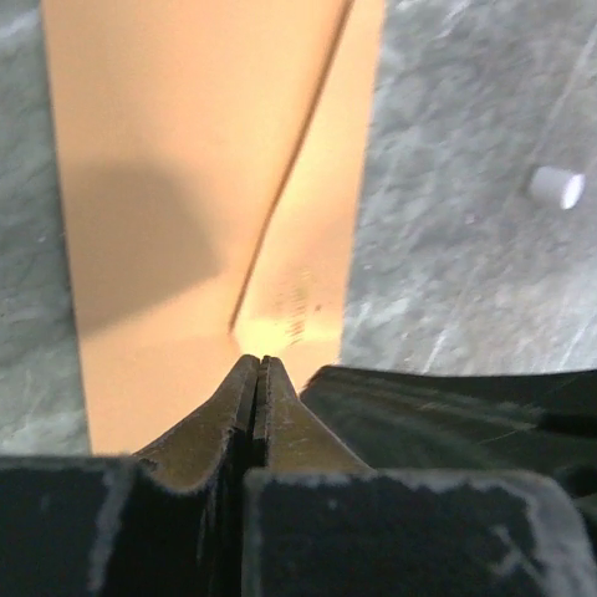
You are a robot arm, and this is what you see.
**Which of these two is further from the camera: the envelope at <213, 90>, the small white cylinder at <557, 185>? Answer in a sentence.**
It would be the small white cylinder.

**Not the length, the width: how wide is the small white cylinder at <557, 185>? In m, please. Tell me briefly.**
Around 0.027 m, I'd say.

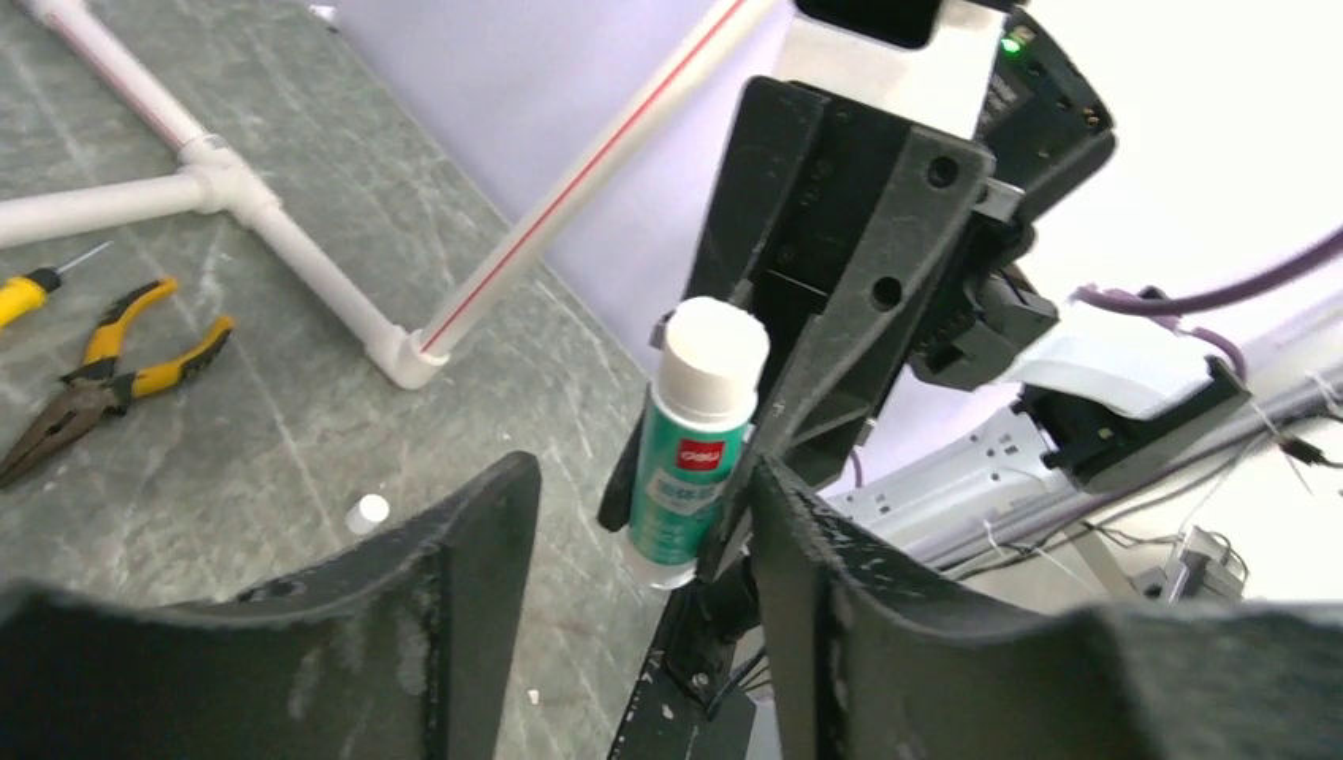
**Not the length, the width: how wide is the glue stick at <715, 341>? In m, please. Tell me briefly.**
Around 0.019 m, I'd say.

